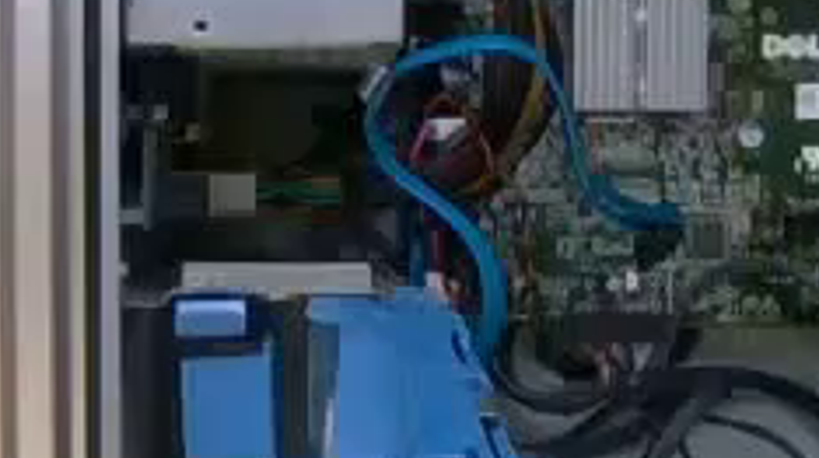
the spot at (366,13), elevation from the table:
0.162 metres
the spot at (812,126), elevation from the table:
0.017 metres
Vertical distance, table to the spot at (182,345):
0.152 metres
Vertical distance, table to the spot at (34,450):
0.000 metres
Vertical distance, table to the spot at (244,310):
0.154 metres
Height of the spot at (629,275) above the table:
0.018 metres
